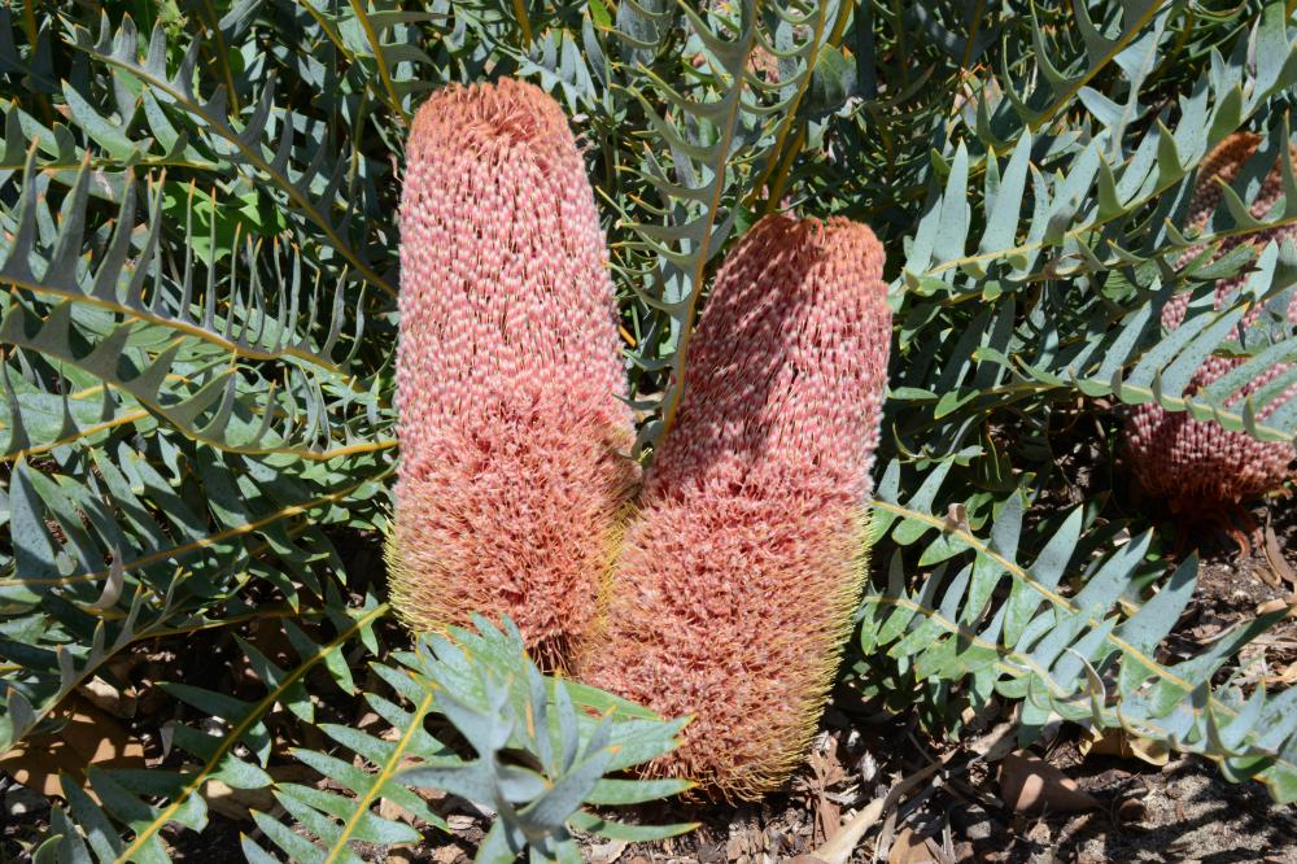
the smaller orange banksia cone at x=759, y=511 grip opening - 0.05 m
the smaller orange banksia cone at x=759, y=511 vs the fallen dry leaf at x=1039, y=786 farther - the fallen dry leaf
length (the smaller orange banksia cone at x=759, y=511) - 0.14 m
